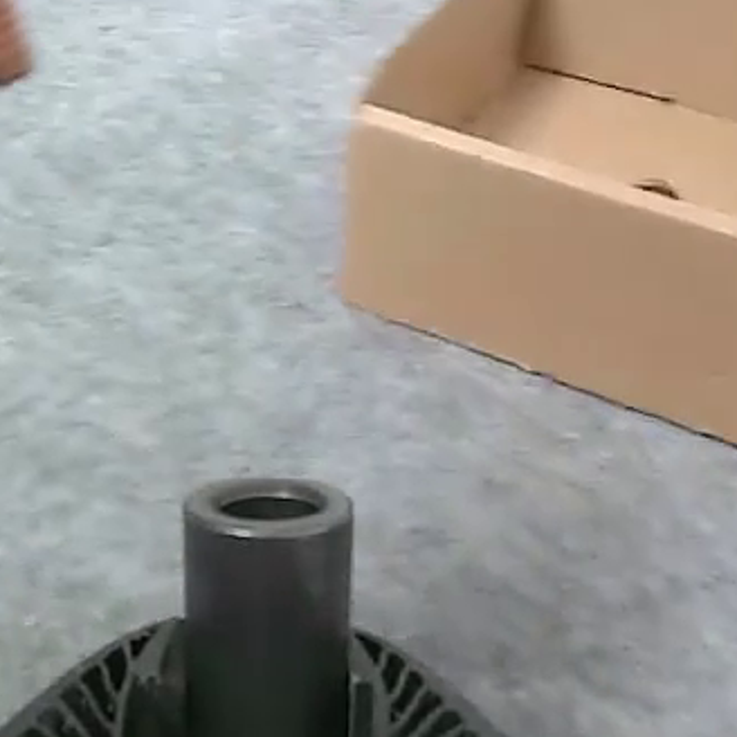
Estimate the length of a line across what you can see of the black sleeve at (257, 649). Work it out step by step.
True size ≈ 2.0 cm
Edge pixels: (185, 649), (349, 651)
Size in pixels = √((349 − 185)² + (651 − 649)²) = 164 px
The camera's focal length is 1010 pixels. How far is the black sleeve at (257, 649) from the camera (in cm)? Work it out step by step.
Distance = focal length × true size ÷ size in pixels = 1010 × 2.0 ÷ 164 = 12.3 cm
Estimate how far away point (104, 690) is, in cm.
11.7
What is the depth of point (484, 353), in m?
0.32
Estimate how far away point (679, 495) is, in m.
0.29
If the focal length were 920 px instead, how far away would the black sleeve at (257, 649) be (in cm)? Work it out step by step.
Distance = focal length × true size ÷ size in pixels = 920 × 2.0 ÷ 164 = 11.2 cm
